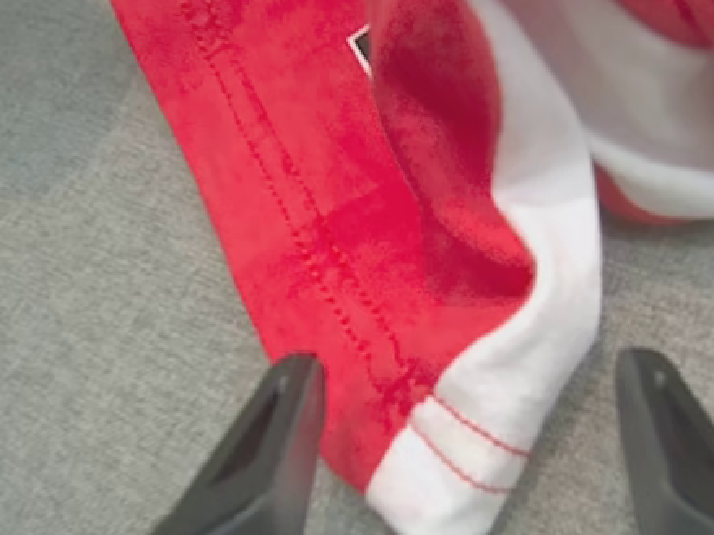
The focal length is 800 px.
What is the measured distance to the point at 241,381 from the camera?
133mm

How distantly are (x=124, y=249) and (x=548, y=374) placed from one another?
9.2cm

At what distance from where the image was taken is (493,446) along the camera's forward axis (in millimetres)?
102

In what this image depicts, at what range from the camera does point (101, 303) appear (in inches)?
6.11

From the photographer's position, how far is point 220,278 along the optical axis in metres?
0.146

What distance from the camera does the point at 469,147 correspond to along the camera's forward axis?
0.109m

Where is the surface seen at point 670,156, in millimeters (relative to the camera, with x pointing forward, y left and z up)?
(108, -43, 15)

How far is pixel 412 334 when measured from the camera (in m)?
0.121

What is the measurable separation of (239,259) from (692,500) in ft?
0.293

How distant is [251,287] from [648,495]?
7.8 cm

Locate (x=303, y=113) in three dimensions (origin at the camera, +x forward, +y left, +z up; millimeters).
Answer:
(153, 9, 29)

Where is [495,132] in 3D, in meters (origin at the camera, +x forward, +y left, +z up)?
(0.108, -0.019, 0.018)

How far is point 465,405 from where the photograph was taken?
10.3 cm

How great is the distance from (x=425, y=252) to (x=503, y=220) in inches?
0.82

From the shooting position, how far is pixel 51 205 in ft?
0.579

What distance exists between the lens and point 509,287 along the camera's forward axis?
111mm
